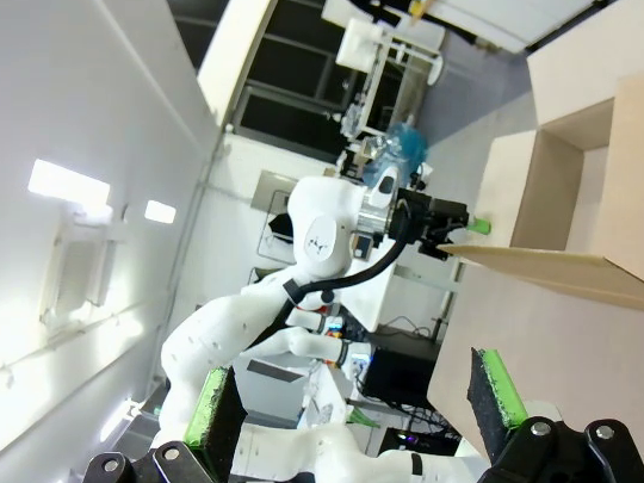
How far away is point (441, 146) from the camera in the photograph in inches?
159.50

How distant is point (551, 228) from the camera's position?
0.632 metres

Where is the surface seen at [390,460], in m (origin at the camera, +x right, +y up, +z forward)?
(0.137, -0.441, 0.795)

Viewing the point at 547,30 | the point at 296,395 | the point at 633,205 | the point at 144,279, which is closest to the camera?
the point at 633,205

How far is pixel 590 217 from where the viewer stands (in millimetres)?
597

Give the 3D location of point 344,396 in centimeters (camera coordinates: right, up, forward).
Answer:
(10.4, -74.8, 201.7)

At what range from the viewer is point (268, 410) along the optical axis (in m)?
5.070

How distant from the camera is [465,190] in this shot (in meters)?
3.216

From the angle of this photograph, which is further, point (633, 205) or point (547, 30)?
point (547, 30)

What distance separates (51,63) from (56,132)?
15.33 inches

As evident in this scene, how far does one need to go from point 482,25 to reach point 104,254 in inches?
120.84

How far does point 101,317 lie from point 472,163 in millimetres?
3136

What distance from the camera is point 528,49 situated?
267.0 centimetres

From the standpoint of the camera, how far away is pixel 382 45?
481.2 centimetres

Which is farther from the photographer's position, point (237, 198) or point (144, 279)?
point (237, 198)

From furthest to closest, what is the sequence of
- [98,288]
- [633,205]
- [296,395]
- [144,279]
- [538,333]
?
[296,395] → [144,279] → [98,288] → [538,333] → [633,205]

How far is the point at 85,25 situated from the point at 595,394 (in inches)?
101.09

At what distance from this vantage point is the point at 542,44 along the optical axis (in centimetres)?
250.8

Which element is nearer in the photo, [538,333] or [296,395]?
[538,333]

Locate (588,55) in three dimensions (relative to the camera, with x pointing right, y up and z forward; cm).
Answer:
(36.0, 26.1, 48.2)

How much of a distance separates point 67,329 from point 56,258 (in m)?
0.626

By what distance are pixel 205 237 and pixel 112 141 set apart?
2.778 m

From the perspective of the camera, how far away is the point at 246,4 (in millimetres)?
4670
